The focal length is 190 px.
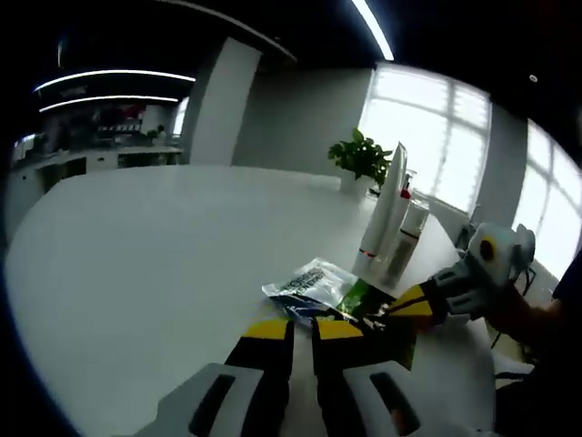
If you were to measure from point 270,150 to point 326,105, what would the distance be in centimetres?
112.9

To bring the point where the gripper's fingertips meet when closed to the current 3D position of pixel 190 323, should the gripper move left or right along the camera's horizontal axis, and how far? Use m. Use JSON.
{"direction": "left", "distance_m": 0.082}

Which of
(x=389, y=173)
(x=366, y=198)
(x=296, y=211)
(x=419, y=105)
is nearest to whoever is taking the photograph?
(x=389, y=173)

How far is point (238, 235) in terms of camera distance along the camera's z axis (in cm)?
27.6

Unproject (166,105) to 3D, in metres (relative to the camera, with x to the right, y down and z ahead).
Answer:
(-3.500, -3.267, 3.371)

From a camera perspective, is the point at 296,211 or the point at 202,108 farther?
the point at 202,108

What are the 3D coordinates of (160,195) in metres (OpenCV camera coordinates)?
(-0.311, -0.076, 0.345)

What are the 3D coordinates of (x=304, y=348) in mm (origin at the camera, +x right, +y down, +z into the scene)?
(3, 91, 128)

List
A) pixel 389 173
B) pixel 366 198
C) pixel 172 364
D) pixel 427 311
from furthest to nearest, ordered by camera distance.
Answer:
pixel 366 198 → pixel 389 173 → pixel 427 311 → pixel 172 364

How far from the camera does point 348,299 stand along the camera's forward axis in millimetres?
180

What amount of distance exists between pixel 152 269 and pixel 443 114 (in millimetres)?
2762

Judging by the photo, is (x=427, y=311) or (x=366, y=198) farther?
(x=366, y=198)

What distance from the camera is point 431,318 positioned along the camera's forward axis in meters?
0.142

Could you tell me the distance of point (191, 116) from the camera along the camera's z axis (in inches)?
80.61

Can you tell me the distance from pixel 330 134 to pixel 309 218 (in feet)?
7.486

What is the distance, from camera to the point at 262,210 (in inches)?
15.83

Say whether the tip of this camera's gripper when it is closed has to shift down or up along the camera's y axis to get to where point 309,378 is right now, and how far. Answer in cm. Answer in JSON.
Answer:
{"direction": "down", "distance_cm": 5.1}

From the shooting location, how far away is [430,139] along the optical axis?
173.4 cm

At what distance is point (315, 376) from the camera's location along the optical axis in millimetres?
105

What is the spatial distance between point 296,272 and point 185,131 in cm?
291.7

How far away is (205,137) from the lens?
2.171m

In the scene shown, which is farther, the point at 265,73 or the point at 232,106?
the point at 265,73

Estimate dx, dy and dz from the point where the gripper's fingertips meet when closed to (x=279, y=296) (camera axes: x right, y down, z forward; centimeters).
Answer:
(-1.5, 1.0, 4.2)

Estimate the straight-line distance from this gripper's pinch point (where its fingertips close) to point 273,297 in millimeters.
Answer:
49

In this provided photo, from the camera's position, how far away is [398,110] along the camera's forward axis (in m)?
1.853

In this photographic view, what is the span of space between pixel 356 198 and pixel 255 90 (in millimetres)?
3272

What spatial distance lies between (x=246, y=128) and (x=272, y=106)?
2.070 ft
